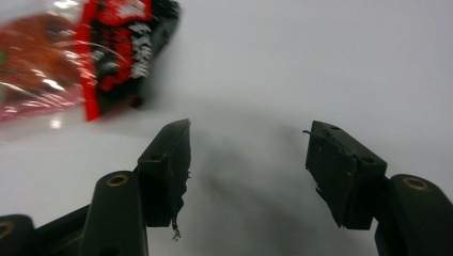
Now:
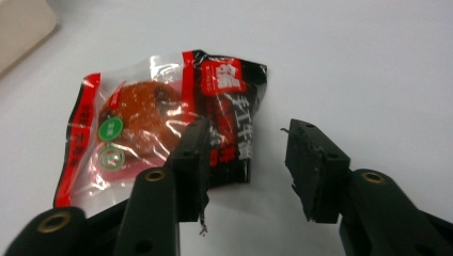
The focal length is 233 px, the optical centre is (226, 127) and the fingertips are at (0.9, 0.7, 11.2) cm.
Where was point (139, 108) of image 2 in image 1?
[25, 40]
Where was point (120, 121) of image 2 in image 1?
[2, 53]
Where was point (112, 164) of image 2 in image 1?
out of view
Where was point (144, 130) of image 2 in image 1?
[30, 63]
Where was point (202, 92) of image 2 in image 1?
[100, 21]
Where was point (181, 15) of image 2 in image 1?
out of view
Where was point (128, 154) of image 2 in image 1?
[12, 89]
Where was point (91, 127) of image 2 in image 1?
out of view
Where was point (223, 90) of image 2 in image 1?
[125, 18]
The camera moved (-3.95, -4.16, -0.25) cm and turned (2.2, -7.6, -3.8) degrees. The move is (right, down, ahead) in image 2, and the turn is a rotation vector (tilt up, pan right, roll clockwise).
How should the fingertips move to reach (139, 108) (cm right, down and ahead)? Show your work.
Same point in image 1: (25, 40)
Lens distortion: small
Without the rotation = (25, 40) rotated by (-2.2, 7.6, 3.8) degrees = (81, 47)
Parallax in y = 47 - 108 = -61 px
Pixels from centre = 47 - 127 = -80 px
Depth = (focal length * move down - pixels from centre * move ahead) / parallax = (233 * (-4.16) - (-80) * (-0.25)) / (-61) = (-969.28 - 20) / (-61) = -989.28 / (-61) = 16.2 cm
Right of the camera = (x - centre x) * depth / focal length = (139 - 226) * 16.2 / 233 = -6.0 cm
Down from the camera = (y - centre y) * depth / focal length = (108 - 127) * 16.2 / 233 = -1.3 cm
From the fingertips = (right, down, depth) - fingertips = (-6.0, -1.3, 16.2) - (0.9, 0.7, 11.2) = (-6.9, -2.0, 5.0) cm
Is that point where the fingertips would close? no
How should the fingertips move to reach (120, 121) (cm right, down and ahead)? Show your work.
Same point in image 1: (2, 53)
Lens distortion: small
Without the rotation = (2, 53) rotated by (-2.2, 7.6, 3.8) degrees = (61, 58)
Parallax in y = 58 - 121 = -63 px
Pixels from centre = 58 - 127 = -69 px
Depth = (focal length * move down - pixels from centre * move ahead) / parallax = (233 * (-4.16) - (-69) * (-0.25)) / (-63) = (-969.28 - 17.25) / (-63) = -986.53 / (-63) = 15.7 cm
Right of the camera = (x - centre x) * depth / focal length = (120 - 226) * 15.7 / 233 = -7.1 cm
Down from the camera = (y - centre y) * depth / focal length = (121 - 127) * 15.7 / 233 = -0.4 cm
From the fingertips = (right, down, depth) - fingertips = (-7.1, -0.4, 15.7) - (0.9, 0.7, 11.2) = (-8.0, -1.1, 4.5) cm
Is that point where the fingertips would close? no
